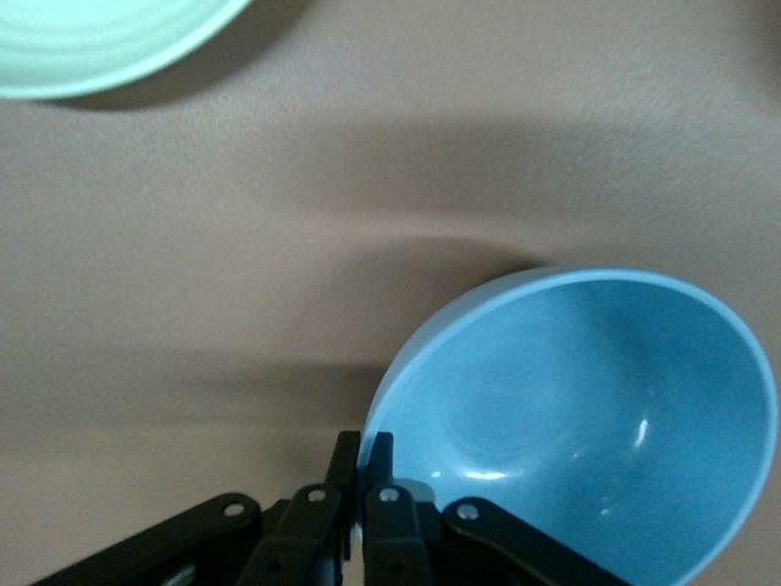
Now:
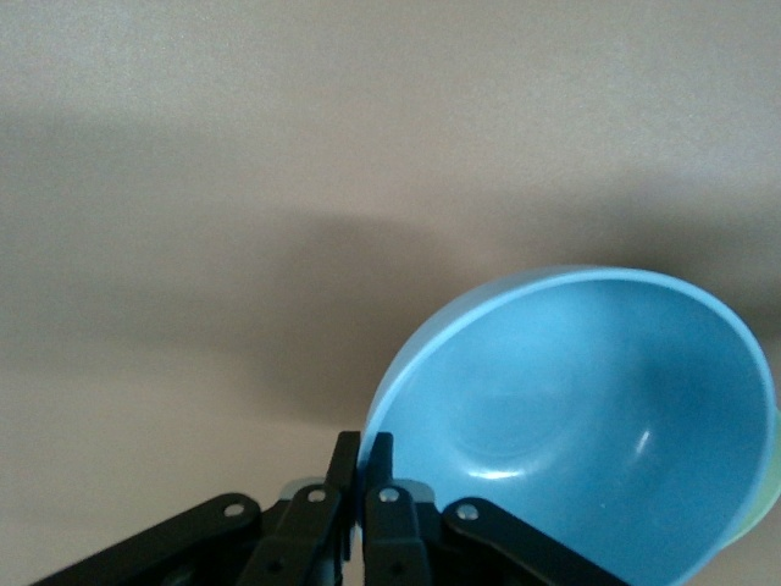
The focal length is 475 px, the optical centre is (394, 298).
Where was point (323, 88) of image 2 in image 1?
out of view
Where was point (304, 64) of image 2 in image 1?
out of view
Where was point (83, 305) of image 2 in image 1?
hidden
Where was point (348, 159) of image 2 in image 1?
out of view
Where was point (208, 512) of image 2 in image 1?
on the gripper
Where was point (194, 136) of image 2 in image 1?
hidden
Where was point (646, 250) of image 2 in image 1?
out of view
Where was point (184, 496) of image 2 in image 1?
out of view
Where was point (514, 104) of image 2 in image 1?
out of view
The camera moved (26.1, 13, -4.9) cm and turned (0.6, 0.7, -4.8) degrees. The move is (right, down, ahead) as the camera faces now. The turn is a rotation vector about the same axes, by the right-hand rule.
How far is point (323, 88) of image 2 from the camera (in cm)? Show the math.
Same point in image 1: out of view, so can't triangulate
Estimated depth ≈ 24.8 cm
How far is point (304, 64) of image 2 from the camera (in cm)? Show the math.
Same point in image 1: out of view, so can't triangulate
Estimated depth ≈ 24.4 cm
